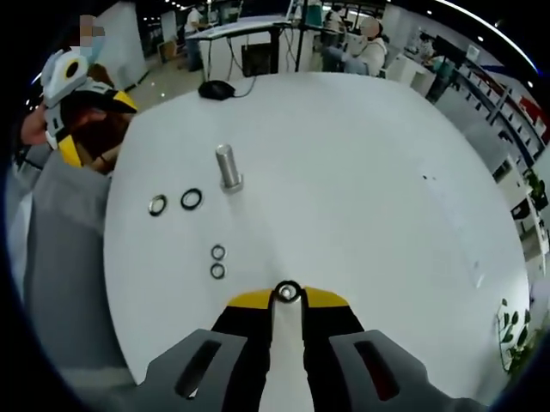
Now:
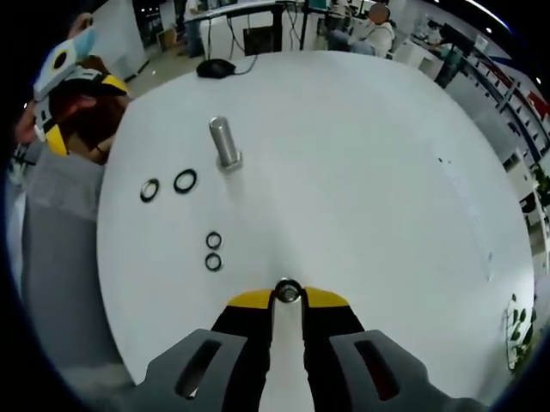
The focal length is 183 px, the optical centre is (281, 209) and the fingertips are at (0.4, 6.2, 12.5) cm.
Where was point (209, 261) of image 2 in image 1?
[213, 270]
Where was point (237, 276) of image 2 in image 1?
[239, 283]
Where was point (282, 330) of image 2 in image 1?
[282, 330]
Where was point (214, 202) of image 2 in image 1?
[218, 219]
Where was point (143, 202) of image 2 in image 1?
[151, 216]
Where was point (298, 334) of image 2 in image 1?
[298, 334]
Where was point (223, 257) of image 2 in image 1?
[226, 266]
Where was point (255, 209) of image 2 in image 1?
[255, 225]
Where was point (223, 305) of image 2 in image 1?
[223, 306]
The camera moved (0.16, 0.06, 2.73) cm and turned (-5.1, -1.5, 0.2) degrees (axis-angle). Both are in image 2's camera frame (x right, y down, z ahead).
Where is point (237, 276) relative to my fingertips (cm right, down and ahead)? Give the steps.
In image 1: (239, 283)
Lens distortion: too large to triangulate
Depth: about 16.1 cm
Right of the camera: about -4.2 cm
Down from the camera: about 6.4 cm
From the fingertips = (right, down, depth) - fingertips = (-4.2, 6.4, 16.1) - (0.4, 6.2, 12.5) = (-4.6, 0.2, 3.6) cm
Would closing now pinch that exact spot? no
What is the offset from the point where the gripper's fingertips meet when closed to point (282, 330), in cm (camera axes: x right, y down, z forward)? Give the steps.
In image 1: (282, 330)
Lens distortion: too large to triangulate
Depth: about 14.1 cm
Right of the camera: about 0.0 cm
Down from the camera: about 11.0 cm
From the fingertips = (right, down, depth) - fingertips = (0.0, 11.0, 14.1) - (0.4, 6.2, 12.5) = (-0.4, 4.8, 1.6) cm
Would closing now pinch that exact spot? no
